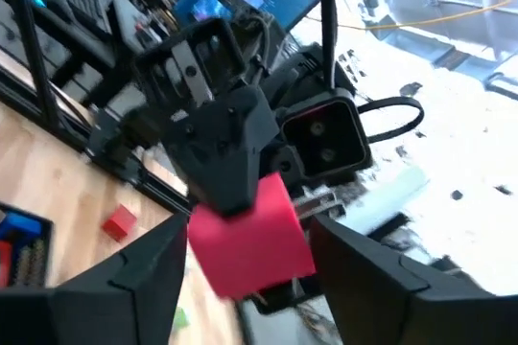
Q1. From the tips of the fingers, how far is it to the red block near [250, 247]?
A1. About 9 mm.

